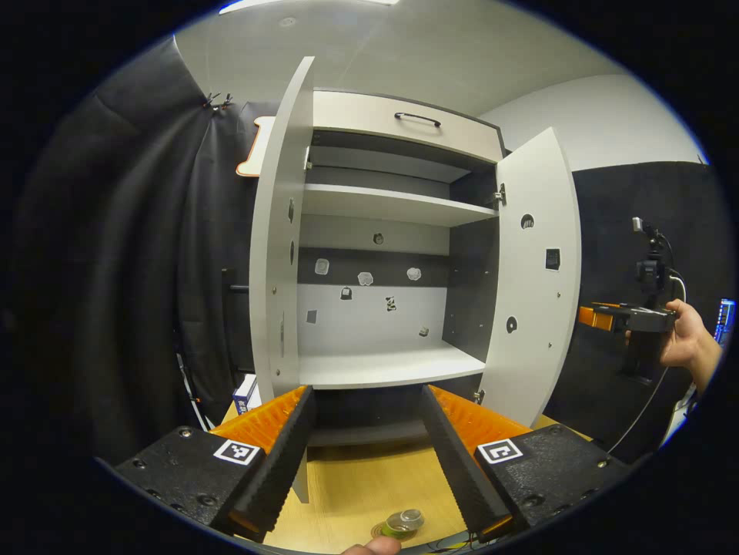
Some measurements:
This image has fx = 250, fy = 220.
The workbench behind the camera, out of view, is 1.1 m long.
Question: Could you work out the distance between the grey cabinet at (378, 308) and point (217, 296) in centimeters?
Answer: 53

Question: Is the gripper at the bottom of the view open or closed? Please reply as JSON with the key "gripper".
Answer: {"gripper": "open"}

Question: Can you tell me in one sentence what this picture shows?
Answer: A wide-angle view shows a gripper with two orange-and-black fingers in front of a white and grey cabinet with stickers on it, while a person's hand holds another device on the right.

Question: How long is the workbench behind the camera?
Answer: The workbench behind the camera is 1.1 m long.

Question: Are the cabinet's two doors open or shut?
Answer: Both of the cabinet's doors are open.

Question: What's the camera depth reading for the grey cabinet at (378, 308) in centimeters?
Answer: 74

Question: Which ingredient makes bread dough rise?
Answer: Yeast

